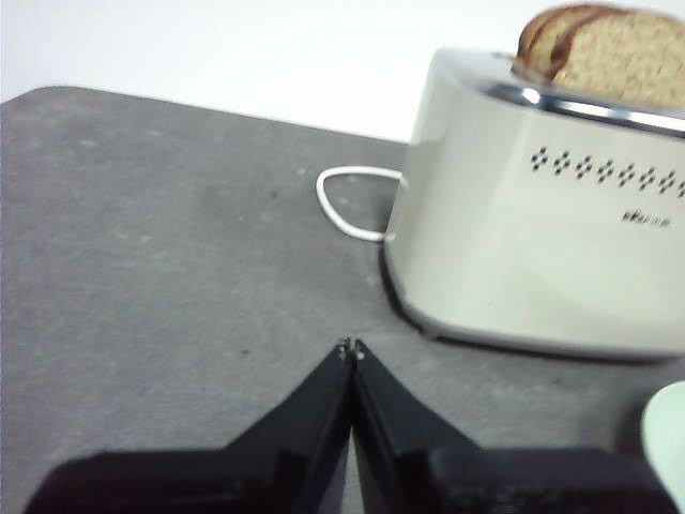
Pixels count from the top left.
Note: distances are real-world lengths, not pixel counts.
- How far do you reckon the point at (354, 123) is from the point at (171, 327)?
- 0.534 m
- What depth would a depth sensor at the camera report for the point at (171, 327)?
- 0.319 m
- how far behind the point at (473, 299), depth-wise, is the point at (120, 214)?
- 0.101 m
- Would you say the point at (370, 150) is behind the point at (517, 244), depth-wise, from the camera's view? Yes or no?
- Yes
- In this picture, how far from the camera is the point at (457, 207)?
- 0.304 m
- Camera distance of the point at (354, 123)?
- 0.770 m
